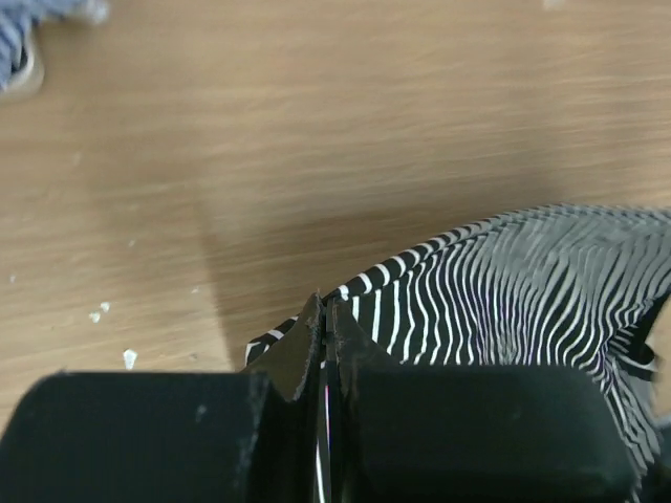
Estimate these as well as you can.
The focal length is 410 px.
Which is nearer to the camera, would you say: the spot at (240, 184) or the spot at (619, 168)?
A: the spot at (619, 168) B: the spot at (240, 184)
Answer: B: the spot at (240, 184)
depth check: the spot at (603, 171) beyond the spot at (203, 127)?
A: No B: Yes
Answer: B: Yes
depth of the spot at (501, 173) relative to the spot at (110, 44), how much more
A: 41cm B: 13cm C: 23cm
Answer: B: 13cm
